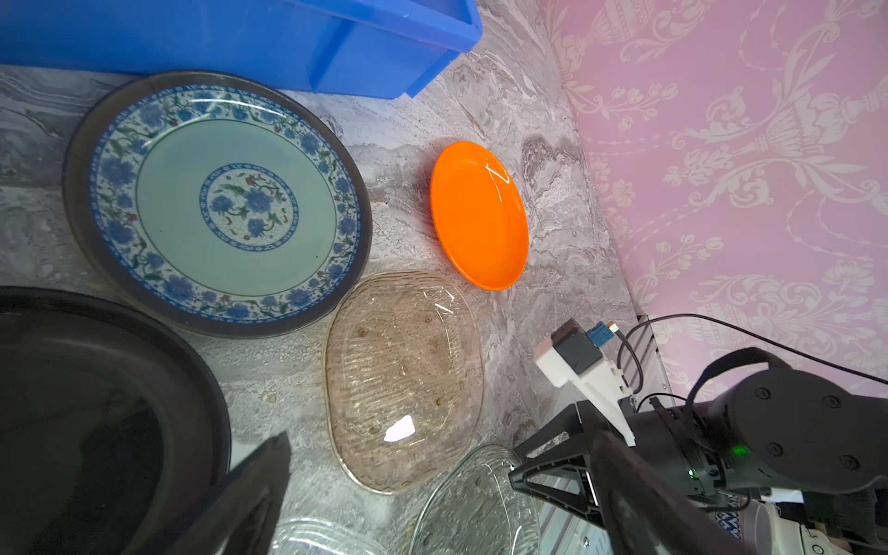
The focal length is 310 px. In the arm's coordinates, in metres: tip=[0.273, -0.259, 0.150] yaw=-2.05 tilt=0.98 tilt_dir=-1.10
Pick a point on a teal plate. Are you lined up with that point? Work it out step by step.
Teal plate: at (217, 203)
Going straight down, the gripper lands at: (295, 407)
Offset right in the picture ≈ -0.059 m
Offset up in the picture ≈ 0.110 m
Picture right, in the arm's axes = (cos(yaw), sin(yaw)) = (cos(-2.05), sin(-2.05)) = (-0.461, -0.887)
Picture up, in the arm's axes = (-sin(yaw), cos(yaw)) = (0.887, -0.461)
Move = offset right × picture right + offset up × picture up = -0.059 × (-0.461, -0.887) + 0.110 × (0.887, -0.461) = (0.125, 0.002) m
Goal = tip + move = (0.273, -0.259) + (0.125, 0.002) = (0.398, -0.257) m
Distance to move = √(0.125² + 0.002²) = 0.125 m
Lined up (within 0.02 m)? 0.125 ≥ 0.02, so no
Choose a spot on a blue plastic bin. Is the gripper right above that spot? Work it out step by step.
Blue plastic bin: at (347, 47)
Going straight down, the gripper lands at: (295, 407)
Offset right in the picture ≈ -0.013 m (measured in the arm's xy plane; from this camera angle, the point appears right of the landing spot)
Offset up in the picture ≈ 0.206 m
Picture right, in the arm's axes = (cos(yaw), sin(yaw)) = (cos(-2.05), sin(-2.05)) = (-0.461, -0.887)
Picture up, in the arm's axes = (-sin(yaw), cos(yaw)) = (0.887, -0.461)
Move = offset right × picture right + offset up × picture up = -0.013 × (-0.461, -0.887) + 0.206 × (0.887, -0.461) = (0.189, -0.083) m
Goal = tip + move = (0.273, -0.259) + (0.189, -0.083) = (0.462, -0.342) m
Distance to move = √(0.189² + (-0.083)²) = 0.206 m
Lined up (within 0.02 m)? 0.206 ≥ 0.02, so no
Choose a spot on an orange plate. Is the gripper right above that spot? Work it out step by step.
Orange plate: at (479, 214)
Going straight down, the gripper lands at: (295, 407)
Offset right in the picture ≈ 0.169 m
Offset up in the picture ≈ 0.173 m
Picture right, in the arm's axes = (cos(yaw), sin(yaw)) = (cos(-2.05), sin(-2.05)) = (-0.461, -0.887)
Picture up, in the arm's axes = (-sin(yaw), cos(yaw)) = (0.887, -0.461)
Move = offset right × picture right + offset up × picture up = 0.169 × (-0.461, -0.887) + 0.173 × (0.887, -0.461) = (0.076, -0.230) m
Goal = tip + move = (0.273, -0.259) + (0.076, -0.230) = (0.349, -0.489) m
Distance to move = √(0.076² + (-0.230)²) = 0.242 m
Lined up (within 0.02 m)? 0.242 ≥ 0.02, so no
